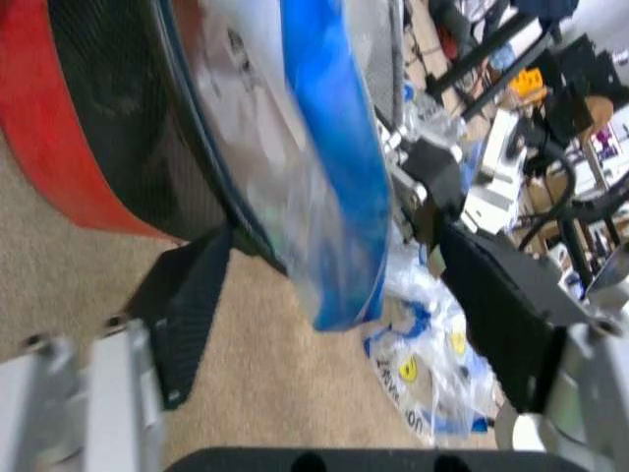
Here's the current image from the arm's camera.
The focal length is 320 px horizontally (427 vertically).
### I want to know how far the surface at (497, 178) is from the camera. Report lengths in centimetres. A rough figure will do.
23 cm.

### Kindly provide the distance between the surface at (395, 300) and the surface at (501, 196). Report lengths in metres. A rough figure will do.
0.65 m.

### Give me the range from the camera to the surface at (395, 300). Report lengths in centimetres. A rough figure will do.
85 cm.

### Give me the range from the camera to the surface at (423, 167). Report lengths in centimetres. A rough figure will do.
23 cm.

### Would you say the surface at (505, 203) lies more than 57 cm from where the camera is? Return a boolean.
False

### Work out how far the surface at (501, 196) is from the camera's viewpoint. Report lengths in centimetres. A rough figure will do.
23 cm.

